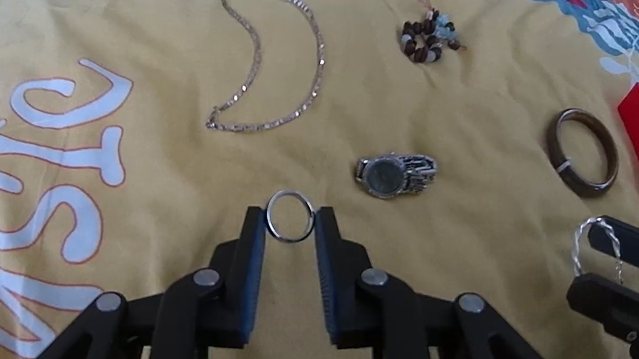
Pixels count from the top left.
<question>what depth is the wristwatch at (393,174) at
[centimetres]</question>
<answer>Close to 15.9 centimetres.</answer>
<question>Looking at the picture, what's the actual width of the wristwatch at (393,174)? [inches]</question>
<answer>It measures about 0.8 inches.</answer>
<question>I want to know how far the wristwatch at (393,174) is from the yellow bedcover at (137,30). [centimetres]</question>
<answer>They're about 21.2 centimetres apart.</answer>
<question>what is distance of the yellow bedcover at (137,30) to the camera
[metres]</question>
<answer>Roughly 0.227 metres.</answer>
